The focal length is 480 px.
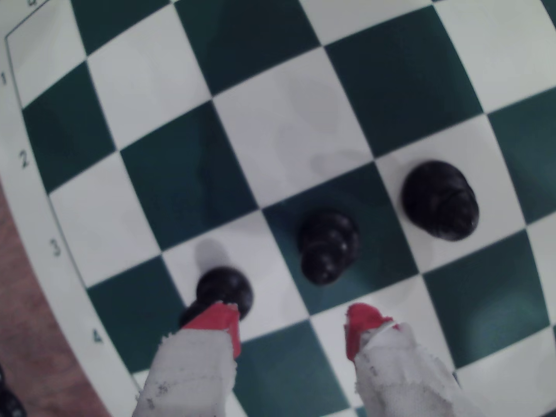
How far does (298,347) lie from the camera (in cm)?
14.8

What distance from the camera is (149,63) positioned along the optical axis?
5.60 inches

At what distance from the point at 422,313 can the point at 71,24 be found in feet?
0.515

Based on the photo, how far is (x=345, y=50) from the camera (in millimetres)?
132

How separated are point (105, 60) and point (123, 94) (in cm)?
1.6

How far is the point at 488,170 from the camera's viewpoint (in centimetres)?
12.9

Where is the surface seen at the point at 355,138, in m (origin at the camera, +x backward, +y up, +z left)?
(-0.135, 0.020, -0.022)

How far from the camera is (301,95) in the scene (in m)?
0.136

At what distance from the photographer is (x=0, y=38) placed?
0.499 ft

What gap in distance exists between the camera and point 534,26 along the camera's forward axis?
11.9 cm

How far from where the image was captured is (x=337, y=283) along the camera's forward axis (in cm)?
14.2

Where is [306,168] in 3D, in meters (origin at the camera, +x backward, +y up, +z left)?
(-0.139, 0.012, -0.008)

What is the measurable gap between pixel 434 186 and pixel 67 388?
0.164 meters

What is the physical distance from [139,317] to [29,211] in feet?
0.199

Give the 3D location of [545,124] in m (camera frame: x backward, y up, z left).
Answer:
(-0.123, 0.026, -0.081)

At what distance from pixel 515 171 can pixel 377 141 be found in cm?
4.4

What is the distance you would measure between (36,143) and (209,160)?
0.235 feet

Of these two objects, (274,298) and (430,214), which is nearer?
(430,214)

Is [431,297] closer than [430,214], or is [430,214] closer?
[430,214]

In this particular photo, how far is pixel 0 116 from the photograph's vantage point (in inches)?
6.16
